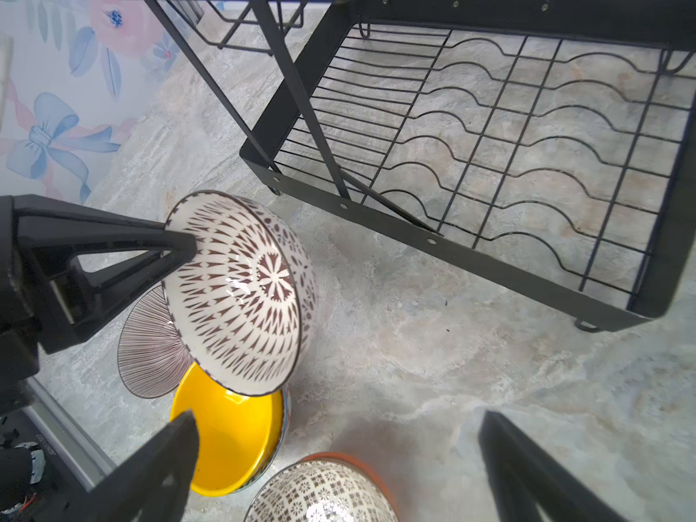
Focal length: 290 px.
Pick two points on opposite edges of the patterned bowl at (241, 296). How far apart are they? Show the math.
Real size ~ 11.3 cm
Edge pixels: (233, 390), (244, 198)
Size in the image = sqrt((244 - 233)**2 + (390 - 198)**2) = 192 px
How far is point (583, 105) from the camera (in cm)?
30.3
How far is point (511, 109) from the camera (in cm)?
32.4
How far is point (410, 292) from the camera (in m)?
0.310
